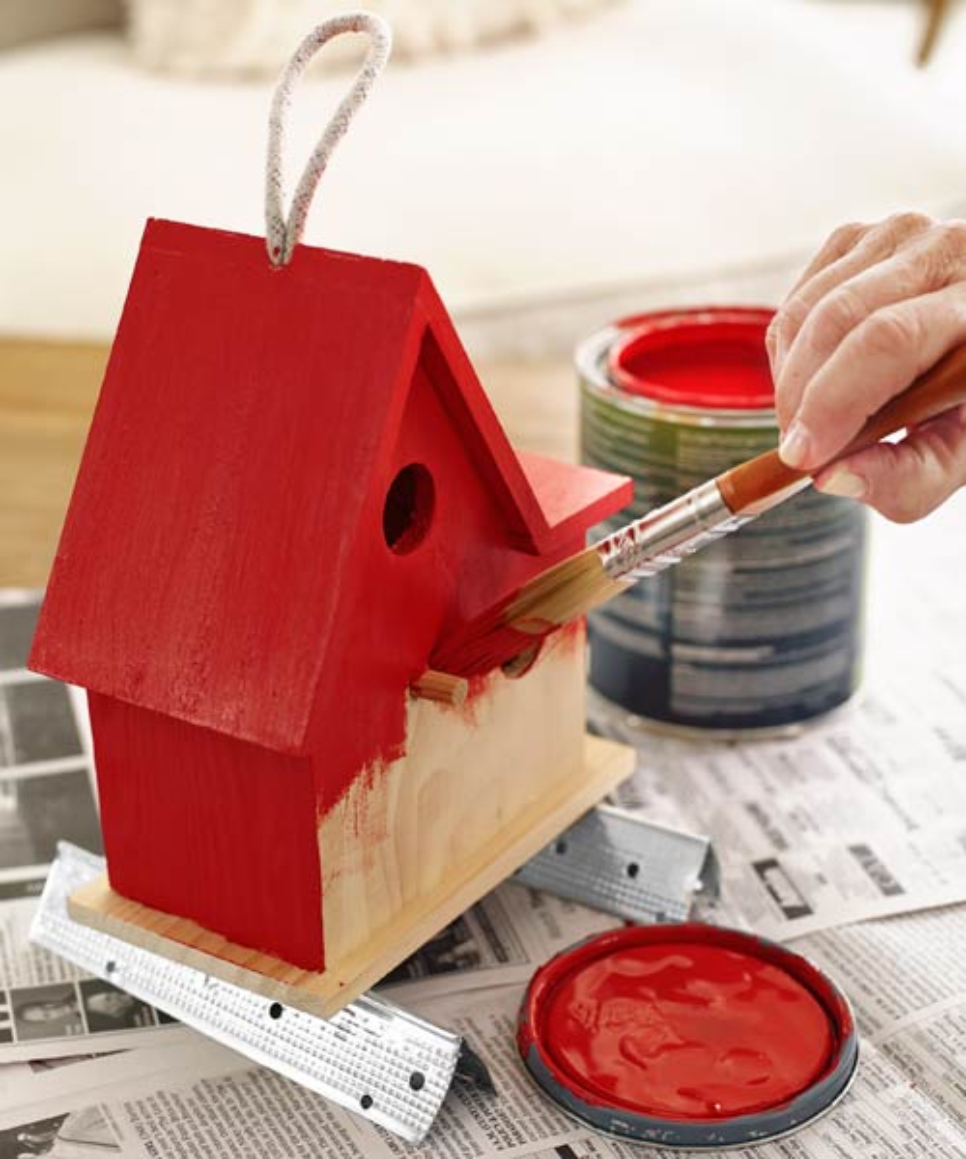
Tell me if the birdhouse at pixel (310,621) is wider than 40 cm. Return a boolean. False
Please identify which of the birdhouse at pixel (310,621) and the paint can at pixel (738,586) is nearest the camera. The birdhouse.
Identify the larger of the birdhouse at pixel (310,621) and the paint can lid at pixel (688,1036). The birdhouse.
Which object is bigger overall: the rope hanger loop at pixel (331,134) or the paint can at pixel (738,586)? The paint can.
